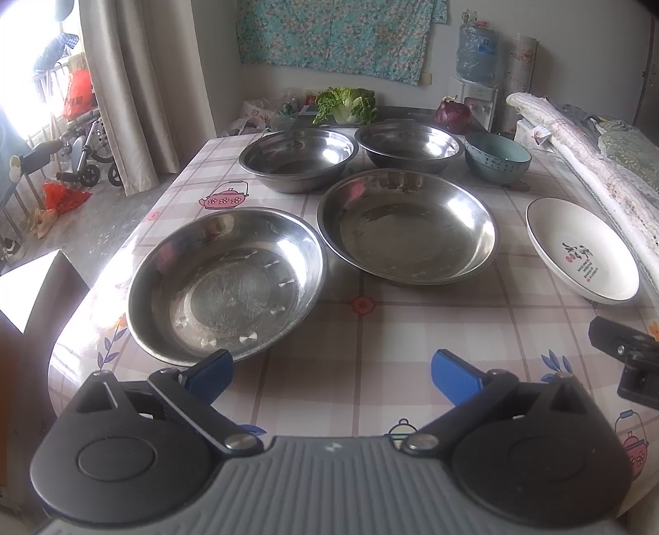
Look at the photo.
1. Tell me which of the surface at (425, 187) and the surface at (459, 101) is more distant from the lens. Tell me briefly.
Looks like the surface at (459, 101).
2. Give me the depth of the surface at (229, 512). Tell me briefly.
The surface at (229, 512) sits about 3.9 centimeters away.
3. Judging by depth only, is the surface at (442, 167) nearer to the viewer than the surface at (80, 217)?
Yep
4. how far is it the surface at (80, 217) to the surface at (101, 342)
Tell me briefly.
171.0 centimeters
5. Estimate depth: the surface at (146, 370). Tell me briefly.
The camera is 23.2 centimeters from the surface at (146, 370).
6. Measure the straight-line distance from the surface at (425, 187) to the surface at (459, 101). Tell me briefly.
About 177.2 centimeters.
